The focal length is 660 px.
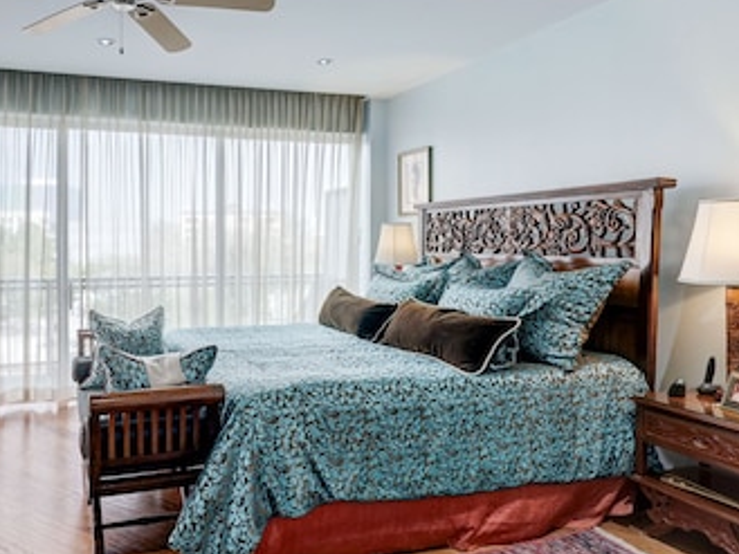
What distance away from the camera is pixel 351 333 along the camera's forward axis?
13.5ft

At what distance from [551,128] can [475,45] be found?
786mm

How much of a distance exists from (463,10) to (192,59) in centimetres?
188

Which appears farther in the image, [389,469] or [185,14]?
[185,14]

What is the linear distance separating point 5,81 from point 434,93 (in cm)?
333

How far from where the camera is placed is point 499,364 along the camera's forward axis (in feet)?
10.4

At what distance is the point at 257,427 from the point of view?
2.46 m

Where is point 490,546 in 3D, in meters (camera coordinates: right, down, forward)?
(0.49, 1.16, 2.99)

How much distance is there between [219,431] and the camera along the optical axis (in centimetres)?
258

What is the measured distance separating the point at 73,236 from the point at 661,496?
4.14m

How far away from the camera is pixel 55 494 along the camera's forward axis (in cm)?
314

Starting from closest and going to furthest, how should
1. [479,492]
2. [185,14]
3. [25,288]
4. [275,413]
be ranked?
[275,413] < [479,492] < [185,14] < [25,288]

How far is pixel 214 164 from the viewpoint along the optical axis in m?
5.34

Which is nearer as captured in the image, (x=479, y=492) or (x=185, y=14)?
(x=479, y=492)

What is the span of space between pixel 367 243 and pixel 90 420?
3.86 meters

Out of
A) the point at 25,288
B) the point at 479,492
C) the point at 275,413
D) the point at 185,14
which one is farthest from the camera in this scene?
the point at 25,288

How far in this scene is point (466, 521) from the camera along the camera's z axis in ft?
9.73

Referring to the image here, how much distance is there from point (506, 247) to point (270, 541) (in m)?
2.50

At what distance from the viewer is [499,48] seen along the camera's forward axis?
4.61m

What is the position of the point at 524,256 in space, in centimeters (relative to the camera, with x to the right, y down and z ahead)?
(84, -12, 396)

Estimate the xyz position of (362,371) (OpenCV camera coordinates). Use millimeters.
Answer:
(-50, 418, 2972)

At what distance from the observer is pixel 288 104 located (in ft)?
18.5

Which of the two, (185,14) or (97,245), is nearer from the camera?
(185,14)
